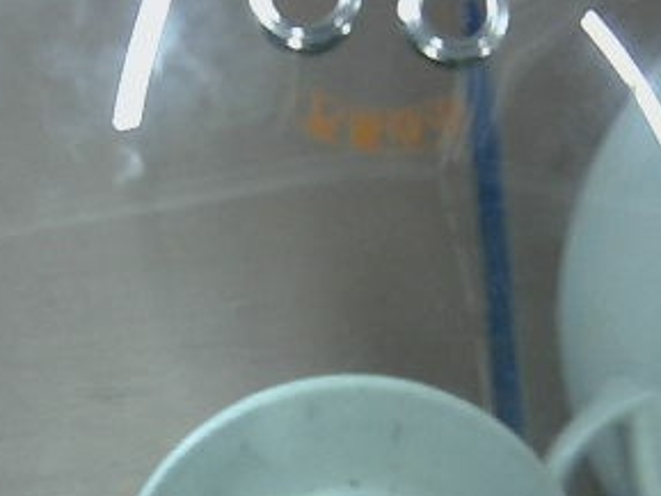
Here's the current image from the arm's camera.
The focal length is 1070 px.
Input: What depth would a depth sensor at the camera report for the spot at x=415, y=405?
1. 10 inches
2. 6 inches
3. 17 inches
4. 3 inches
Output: 2. 6 inches
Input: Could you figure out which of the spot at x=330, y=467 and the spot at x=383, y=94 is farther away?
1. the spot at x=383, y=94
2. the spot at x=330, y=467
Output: 1. the spot at x=383, y=94
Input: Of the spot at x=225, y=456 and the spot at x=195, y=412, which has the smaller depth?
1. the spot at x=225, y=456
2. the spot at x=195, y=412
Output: 1. the spot at x=225, y=456
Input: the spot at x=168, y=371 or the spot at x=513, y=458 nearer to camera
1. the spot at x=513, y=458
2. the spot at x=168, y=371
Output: 1. the spot at x=513, y=458
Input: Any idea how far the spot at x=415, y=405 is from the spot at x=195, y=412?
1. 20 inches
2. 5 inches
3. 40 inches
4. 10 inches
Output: 4. 10 inches
